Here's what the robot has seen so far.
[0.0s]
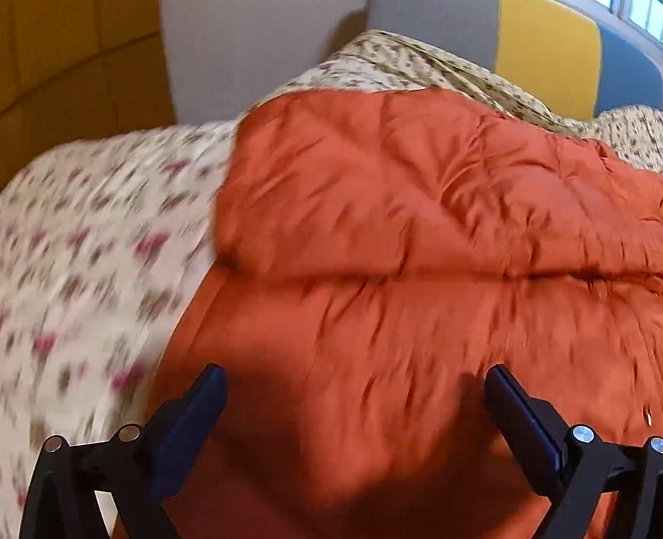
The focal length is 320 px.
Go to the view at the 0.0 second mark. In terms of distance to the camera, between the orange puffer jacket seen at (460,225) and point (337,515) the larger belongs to the orange puffer jacket seen at (460,225).
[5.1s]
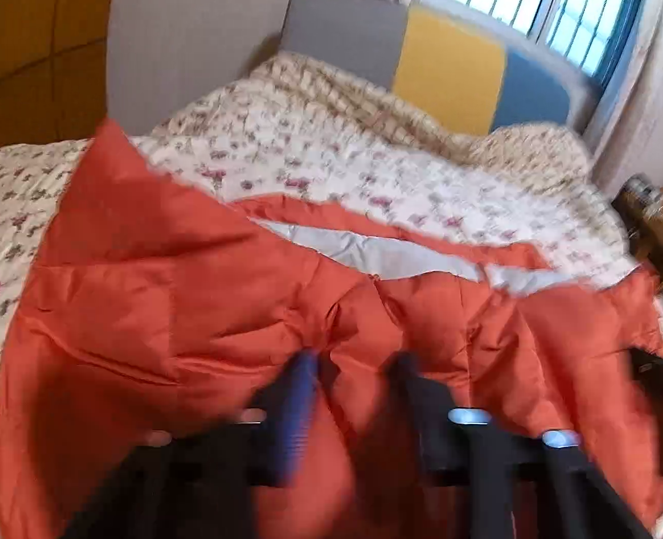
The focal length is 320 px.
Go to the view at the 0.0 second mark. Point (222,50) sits 1101 millimetres from the camera.
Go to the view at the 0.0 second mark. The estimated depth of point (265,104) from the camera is 207 millimetres.
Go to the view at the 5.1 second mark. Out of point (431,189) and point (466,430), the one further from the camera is point (431,189).
